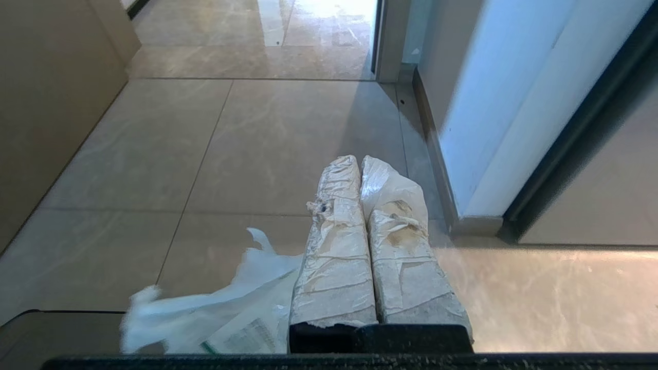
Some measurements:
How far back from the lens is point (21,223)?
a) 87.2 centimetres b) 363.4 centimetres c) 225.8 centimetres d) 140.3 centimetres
a

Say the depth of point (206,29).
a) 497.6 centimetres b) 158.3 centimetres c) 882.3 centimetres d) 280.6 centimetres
b

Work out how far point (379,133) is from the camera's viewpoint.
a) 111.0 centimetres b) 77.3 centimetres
a

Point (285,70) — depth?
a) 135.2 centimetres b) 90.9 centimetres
a

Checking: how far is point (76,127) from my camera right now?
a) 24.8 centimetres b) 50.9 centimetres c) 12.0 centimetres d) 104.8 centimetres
d

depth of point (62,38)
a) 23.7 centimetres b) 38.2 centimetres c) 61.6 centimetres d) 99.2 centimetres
d

